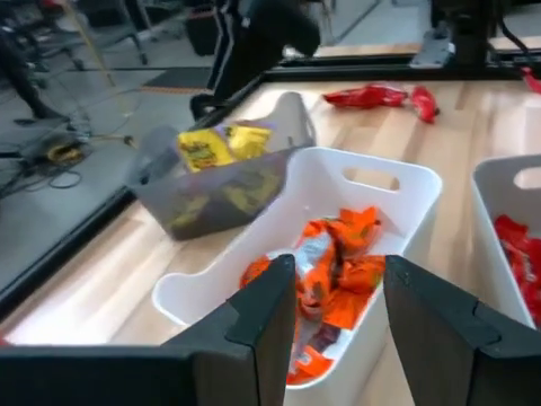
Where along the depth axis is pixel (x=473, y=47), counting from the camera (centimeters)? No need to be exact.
approx. 51 cm
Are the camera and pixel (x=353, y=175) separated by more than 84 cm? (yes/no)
no
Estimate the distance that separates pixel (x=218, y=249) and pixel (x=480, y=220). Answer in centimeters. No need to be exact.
approx. 25 cm
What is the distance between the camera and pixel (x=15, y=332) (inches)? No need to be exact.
approx. 15 in
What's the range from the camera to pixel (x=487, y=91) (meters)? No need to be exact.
approx. 0.49 m
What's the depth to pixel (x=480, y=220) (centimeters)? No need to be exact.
approx. 24 cm
